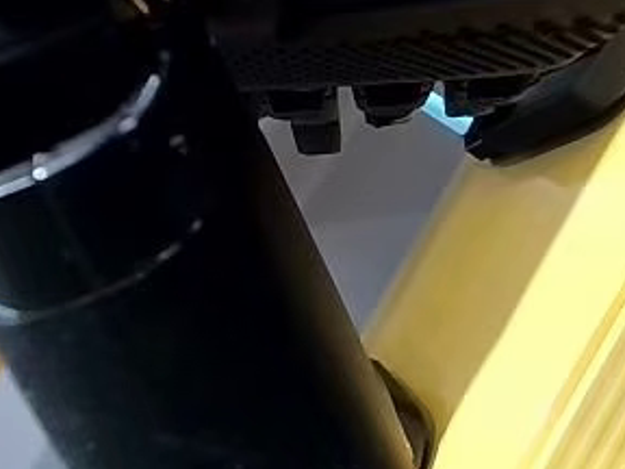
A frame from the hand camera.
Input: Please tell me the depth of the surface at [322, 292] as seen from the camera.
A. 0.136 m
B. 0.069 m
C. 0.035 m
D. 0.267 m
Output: B. 0.069 m
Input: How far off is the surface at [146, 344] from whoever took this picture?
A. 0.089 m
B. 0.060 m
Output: B. 0.060 m
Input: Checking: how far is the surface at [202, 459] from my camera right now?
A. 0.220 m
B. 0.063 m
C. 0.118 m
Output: B. 0.063 m
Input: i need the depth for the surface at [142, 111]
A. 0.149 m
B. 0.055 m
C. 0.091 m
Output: B. 0.055 m
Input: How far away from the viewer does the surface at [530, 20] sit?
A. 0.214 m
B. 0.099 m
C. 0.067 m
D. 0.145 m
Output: C. 0.067 m
